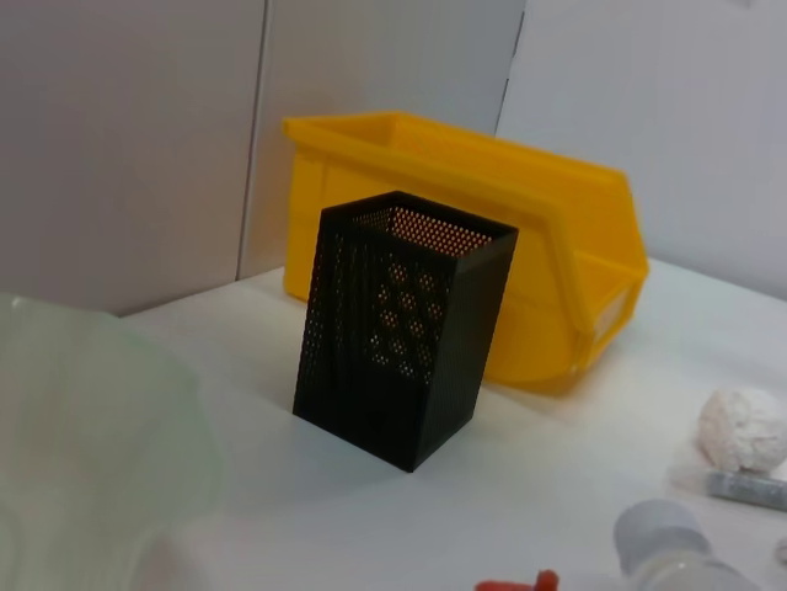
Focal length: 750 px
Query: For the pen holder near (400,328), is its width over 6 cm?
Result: Yes.
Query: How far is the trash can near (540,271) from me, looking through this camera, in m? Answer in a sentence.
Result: Relative to the camera, the trash can near (540,271) sits at a depth of 0.407 m.
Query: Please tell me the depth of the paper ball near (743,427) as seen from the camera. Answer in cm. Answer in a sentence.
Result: In camera coordinates, the paper ball near (743,427) has a depth of 38.6 cm.
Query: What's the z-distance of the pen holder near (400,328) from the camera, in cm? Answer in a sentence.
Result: The depth of the pen holder near (400,328) is 33.2 cm.
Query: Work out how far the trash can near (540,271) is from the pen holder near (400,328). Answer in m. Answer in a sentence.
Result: The trash can near (540,271) and the pen holder near (400,328) are 0.111 m apart.
